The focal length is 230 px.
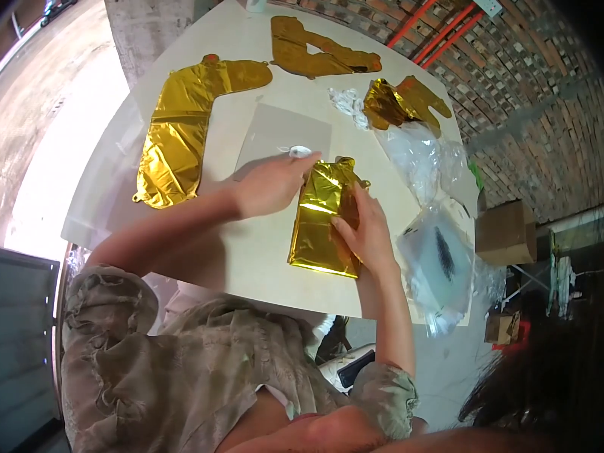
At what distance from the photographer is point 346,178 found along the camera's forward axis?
0.449 meters

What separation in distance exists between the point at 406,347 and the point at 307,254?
24.8 centimetres

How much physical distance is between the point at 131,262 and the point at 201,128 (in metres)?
0.279

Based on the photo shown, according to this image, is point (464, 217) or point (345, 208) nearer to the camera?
point (345, 208)

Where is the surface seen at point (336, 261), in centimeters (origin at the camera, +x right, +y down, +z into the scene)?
(6.0, 6.0, 40.0)

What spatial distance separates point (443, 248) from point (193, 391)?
563 mm

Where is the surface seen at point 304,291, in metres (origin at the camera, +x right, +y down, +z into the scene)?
(0.006, 0.109, 0.379)

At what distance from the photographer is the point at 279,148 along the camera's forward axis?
0.425 meters

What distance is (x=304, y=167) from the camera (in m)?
0.358

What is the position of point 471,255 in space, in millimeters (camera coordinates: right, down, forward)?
(488, 73, 533)

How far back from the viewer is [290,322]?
21.69 inches

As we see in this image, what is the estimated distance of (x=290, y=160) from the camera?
348 mm

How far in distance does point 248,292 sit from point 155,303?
0.150 meters

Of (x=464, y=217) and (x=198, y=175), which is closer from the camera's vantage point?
(x=198, y=175)

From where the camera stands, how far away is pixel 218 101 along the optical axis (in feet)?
1.374

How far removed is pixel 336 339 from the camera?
3.790 ft

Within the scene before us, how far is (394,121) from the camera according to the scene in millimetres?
538

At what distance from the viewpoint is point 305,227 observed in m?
0.399

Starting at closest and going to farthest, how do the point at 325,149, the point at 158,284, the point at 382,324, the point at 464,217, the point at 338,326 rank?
the point at 382,324 < the point at 325,149 < the point at 464,217 < the point at 158,284 < the point at 338,326

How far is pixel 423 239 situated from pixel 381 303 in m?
0.208

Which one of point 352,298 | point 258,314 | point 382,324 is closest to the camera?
point 382,324

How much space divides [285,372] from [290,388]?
0.108 feet
